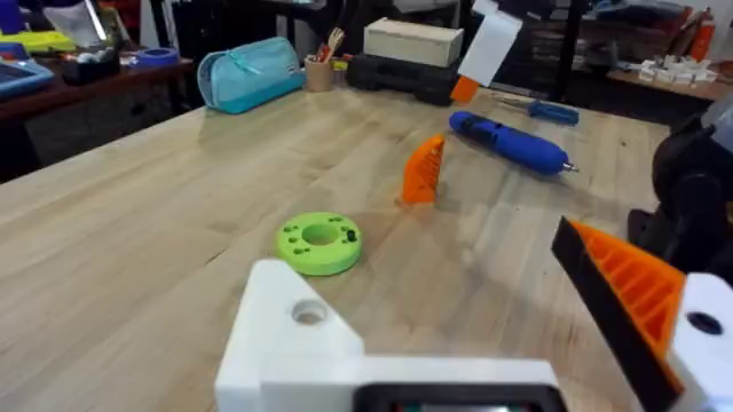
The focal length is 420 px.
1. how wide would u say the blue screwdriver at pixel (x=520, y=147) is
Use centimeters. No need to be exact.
About 4cm across.
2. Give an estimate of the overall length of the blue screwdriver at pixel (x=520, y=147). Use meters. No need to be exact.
close to 0.22m
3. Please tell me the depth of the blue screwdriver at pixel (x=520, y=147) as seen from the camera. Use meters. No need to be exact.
It's roughly 0.61m from the lens.
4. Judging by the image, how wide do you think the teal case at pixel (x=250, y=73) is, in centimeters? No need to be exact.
Maybe 10cm.
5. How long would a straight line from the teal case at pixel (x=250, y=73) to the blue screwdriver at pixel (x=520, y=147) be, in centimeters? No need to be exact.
I'd say 47cm.
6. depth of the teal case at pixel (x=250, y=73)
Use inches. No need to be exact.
Close to 29in.
